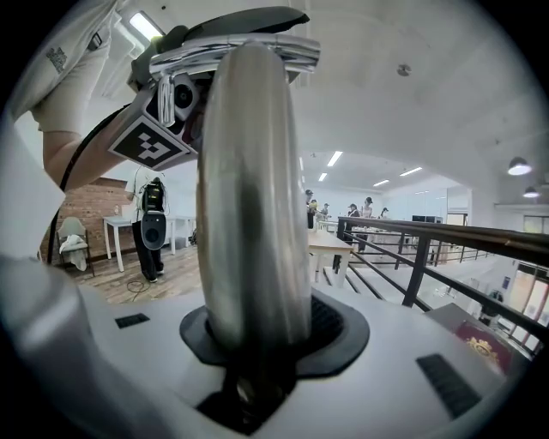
Prompt: What's the range from the camera to the point at (195, 254) in feet? Digits only.
Response: 8.6

Prompt: Estimate how far from the lens the point at (385, 141) is. [feet] Digits only.
Response: 5.8

Prompt: is the point at (330, 249) closer than 5 feet to the camera
Response: yes

Prompt: hey which is further back, the point at (167, 177) or the point at (186, 183)
Response: point at (186, 183)

Prompt: Between the point at (346, 112) and the point at (195, 254), what's the distance in feet? Digits only.
Response: 13.9

Prompt: What is the depth value of the point at (346, 112) in feet? Digits only.
Response: 5.9

